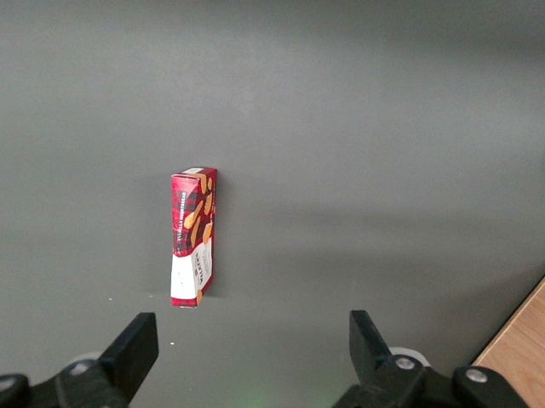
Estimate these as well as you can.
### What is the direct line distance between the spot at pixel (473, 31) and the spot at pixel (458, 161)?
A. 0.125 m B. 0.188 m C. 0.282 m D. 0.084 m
B. 0.188 m

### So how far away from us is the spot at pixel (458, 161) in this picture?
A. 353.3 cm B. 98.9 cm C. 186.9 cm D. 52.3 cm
D. 52.3 cm

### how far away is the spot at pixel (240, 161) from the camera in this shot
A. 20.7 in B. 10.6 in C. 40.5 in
A. 20.7 in

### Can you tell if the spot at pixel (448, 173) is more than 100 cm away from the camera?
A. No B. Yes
A. No

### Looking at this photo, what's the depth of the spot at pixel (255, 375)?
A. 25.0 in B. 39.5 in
A. 25.0 in

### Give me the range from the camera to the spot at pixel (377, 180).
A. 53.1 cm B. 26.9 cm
A. 53.1 cm

